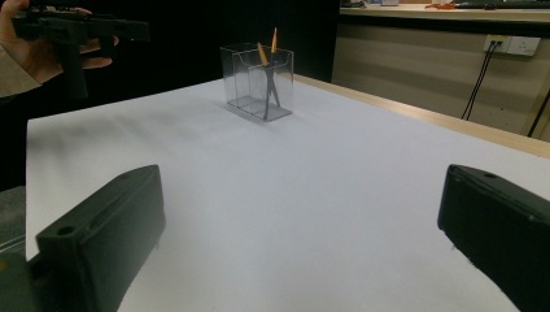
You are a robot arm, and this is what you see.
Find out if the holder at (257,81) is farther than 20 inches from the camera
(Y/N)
N
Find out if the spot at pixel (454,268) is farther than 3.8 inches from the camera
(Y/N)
Y
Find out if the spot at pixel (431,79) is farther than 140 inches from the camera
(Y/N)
N
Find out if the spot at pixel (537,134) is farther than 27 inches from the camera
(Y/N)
Y
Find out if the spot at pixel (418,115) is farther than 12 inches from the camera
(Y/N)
Y
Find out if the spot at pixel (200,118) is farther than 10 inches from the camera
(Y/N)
Y
